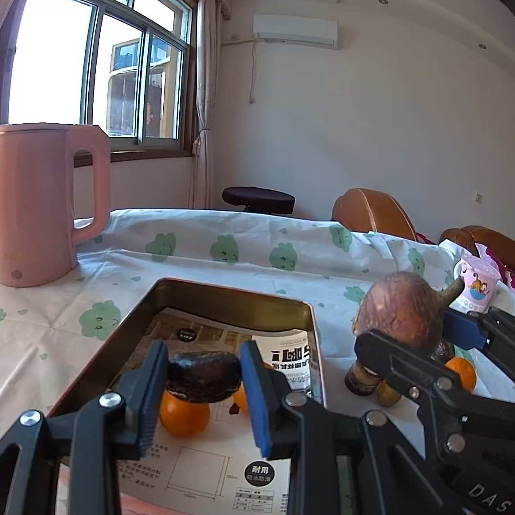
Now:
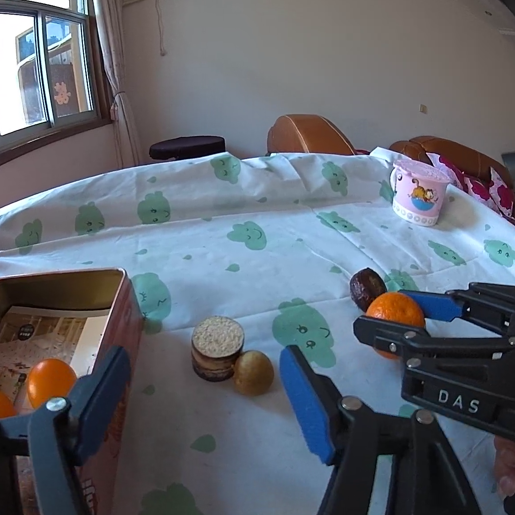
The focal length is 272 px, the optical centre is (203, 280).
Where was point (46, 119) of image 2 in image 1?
[134, 135]
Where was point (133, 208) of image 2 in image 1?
[267, 252]
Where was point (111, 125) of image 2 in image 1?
[191, 158]
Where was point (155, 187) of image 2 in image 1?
[286, 239]
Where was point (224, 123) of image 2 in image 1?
[292, 181]
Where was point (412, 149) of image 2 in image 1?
[463, 238]
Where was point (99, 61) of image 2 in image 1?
[192, 93]
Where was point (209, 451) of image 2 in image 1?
hidden
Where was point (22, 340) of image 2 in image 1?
[183, 341]
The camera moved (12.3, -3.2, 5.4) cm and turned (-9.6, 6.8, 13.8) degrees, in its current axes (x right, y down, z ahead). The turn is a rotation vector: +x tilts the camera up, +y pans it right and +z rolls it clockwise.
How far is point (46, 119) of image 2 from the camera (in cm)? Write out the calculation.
Same point in image 1: (134, 135)
Lens distortion: too large to triangulate
Depth ≈ 132.2 cm
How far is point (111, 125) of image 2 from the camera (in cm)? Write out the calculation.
Same point in image 1: (191, 158)
Lens distortion: too large to triangulate
Depth ≈ 193.8 cm
